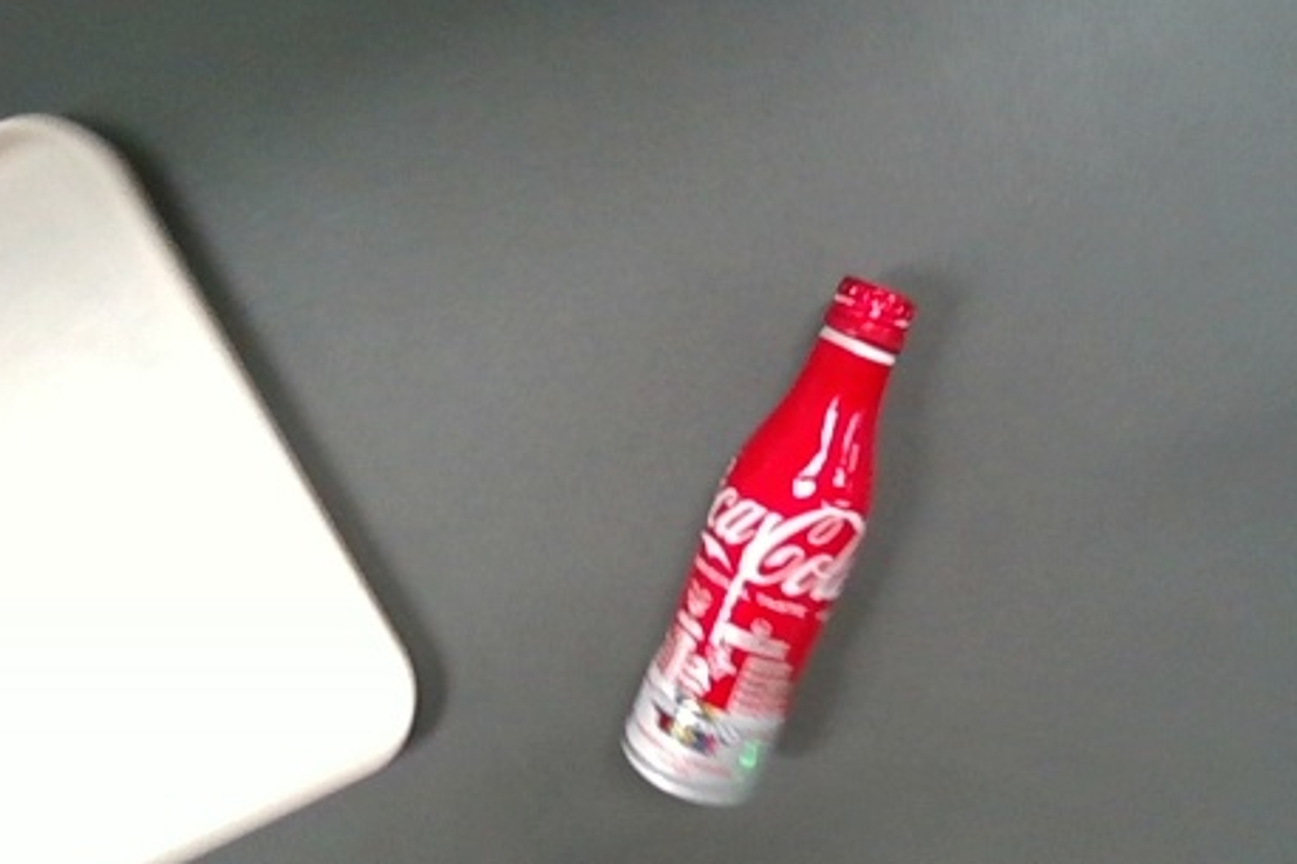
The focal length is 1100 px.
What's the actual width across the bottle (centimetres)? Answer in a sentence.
For the bottle, the width is 4.9 cm.
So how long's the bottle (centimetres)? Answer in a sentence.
The longest measurement of the bottle is around 18.4 cm.
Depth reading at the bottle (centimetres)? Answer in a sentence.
The bottle is at a depth of 34.9 cm.
